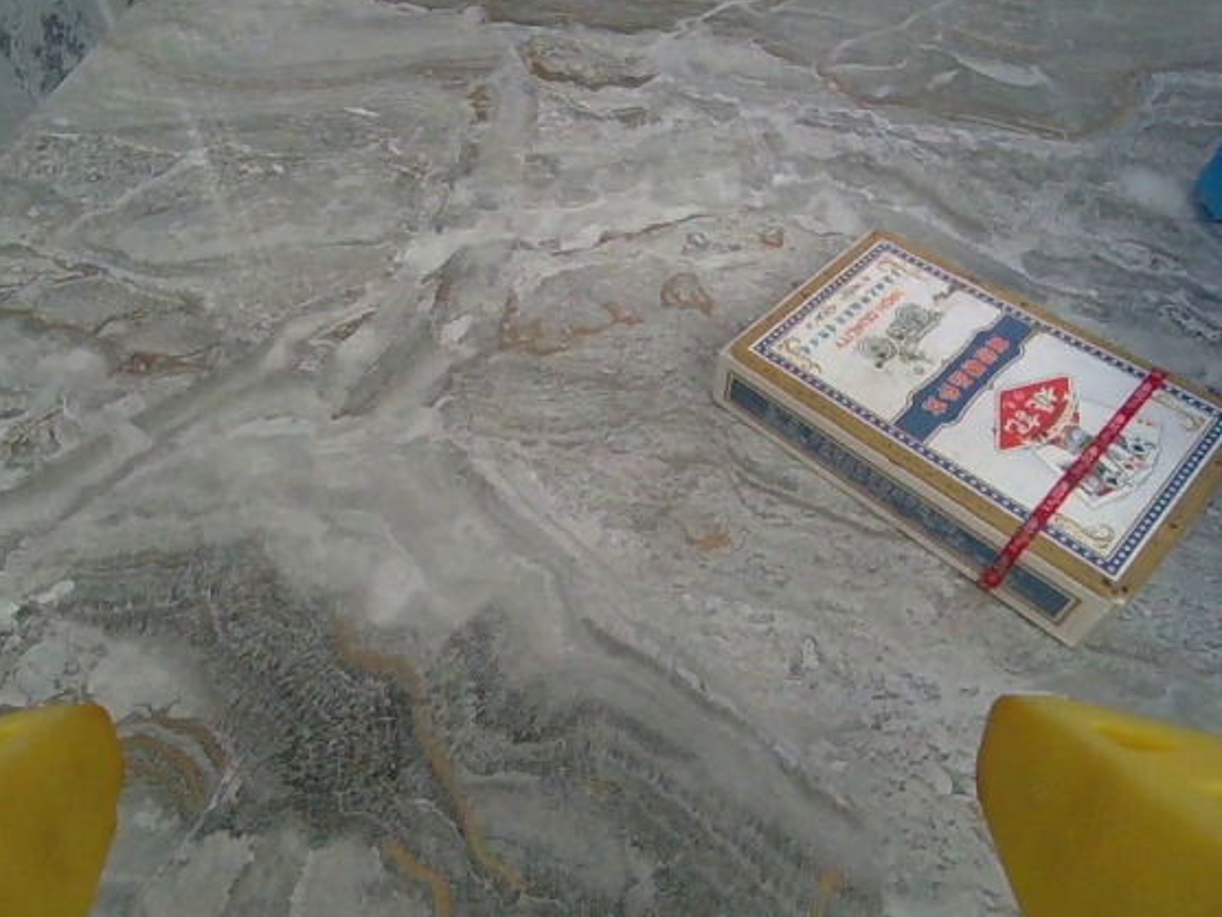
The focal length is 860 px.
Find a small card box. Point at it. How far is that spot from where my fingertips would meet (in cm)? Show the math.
Where the fingertips would meet: pixel (542, 751), depth ≈ 9.3 cm
Small card box: pixel (970, 426), depth ≈ 17.2 cm
Ahead = object depth - fingertip depth = 17.2 - 9.3 = 7.9 cm
Right of the fingertips ≈ 8.7 cm
Down from the fingertips ≈ -3.5 cm
Distance = √(ahead² + right² + down²) = √(7.9² + 8.7² + (-3.5)²) = 12.3 cm
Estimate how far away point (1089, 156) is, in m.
0.254
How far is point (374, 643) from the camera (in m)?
0.170
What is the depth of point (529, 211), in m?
0.253
